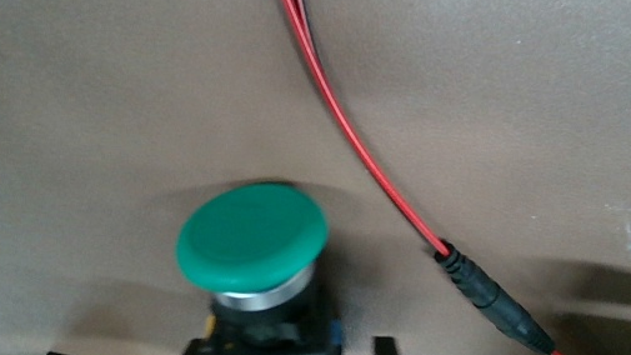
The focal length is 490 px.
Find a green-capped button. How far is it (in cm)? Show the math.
Location: (254, 236)
Opposite edges: (183, 273), (318, 205)
Size in pixels = √((318 - 183)² + (273 - 205)²) = 151 px
Actual size ≈ 3.9 cm
Depth = focal length × actual size / size in pixels = 490 × 3.9 / 151 = 12.7 cm
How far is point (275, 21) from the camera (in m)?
0.12
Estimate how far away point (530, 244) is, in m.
0.15
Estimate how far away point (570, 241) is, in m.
0.15
